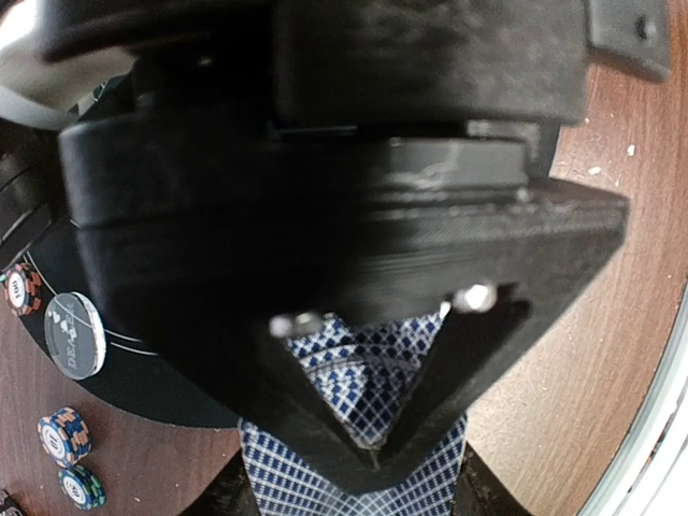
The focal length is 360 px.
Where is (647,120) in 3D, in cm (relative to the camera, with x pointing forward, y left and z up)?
(15.7, -17.8, 8.9)

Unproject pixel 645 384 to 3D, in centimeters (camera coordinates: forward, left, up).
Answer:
(16.2, -17.6, -7.0)

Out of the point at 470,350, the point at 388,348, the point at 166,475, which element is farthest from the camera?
the point at 166,475

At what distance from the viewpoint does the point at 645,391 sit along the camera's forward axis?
162 mm

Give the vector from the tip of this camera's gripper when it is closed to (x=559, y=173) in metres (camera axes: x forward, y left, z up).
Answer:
(0.073, -0.108, 0.103)

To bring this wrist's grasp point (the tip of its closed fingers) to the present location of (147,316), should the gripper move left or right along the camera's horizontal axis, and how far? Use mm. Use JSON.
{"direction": "left", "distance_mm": 23}

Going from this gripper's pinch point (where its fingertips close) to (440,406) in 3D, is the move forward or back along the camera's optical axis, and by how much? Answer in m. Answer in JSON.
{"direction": "back", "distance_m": 0.031}

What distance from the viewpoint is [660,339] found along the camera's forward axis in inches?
6.32

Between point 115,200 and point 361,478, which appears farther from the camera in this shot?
point 361,478

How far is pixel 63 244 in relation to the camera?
7.80 inches

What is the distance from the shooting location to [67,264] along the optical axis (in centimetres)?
19.8

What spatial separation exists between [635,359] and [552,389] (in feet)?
0.19

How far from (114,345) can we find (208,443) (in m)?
0.09

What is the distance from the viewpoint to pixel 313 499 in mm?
79

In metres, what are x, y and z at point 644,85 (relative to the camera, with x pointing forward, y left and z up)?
(0.156, -0.181, 0.114)

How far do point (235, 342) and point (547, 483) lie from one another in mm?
222

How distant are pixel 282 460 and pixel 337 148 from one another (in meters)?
0.07

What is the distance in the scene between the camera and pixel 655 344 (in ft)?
0.53

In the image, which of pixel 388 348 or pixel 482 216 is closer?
pixel 482 216

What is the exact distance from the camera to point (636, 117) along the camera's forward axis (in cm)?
15.8

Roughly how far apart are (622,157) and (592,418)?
0.15 meters

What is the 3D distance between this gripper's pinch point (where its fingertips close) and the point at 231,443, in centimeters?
13.3

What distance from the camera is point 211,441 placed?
0.19 metres

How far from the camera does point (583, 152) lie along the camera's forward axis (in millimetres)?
163

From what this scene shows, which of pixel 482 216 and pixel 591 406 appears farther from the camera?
pixel 591 406

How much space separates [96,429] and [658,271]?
39.0 cm

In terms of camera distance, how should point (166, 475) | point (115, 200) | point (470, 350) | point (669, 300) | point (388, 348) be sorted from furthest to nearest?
point (166, 475) > point (669, 300) > point (388, 348) > point (470, 350) > point (115, 200)
